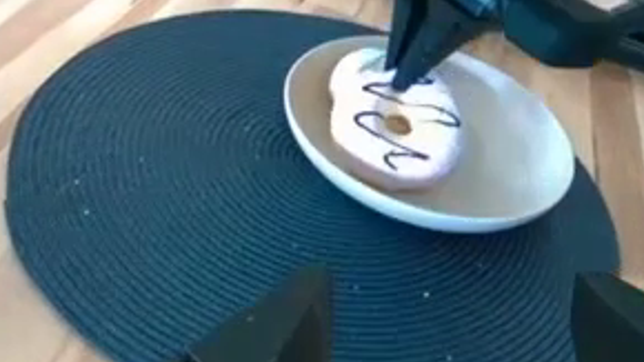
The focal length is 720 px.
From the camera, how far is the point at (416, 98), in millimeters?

496 mm

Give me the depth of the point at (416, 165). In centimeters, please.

48.0 cm

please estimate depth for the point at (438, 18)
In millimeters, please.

427 mm

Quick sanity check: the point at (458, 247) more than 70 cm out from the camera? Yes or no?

no

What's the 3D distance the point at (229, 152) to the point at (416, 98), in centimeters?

13.2 cm

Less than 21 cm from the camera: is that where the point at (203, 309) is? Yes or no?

no

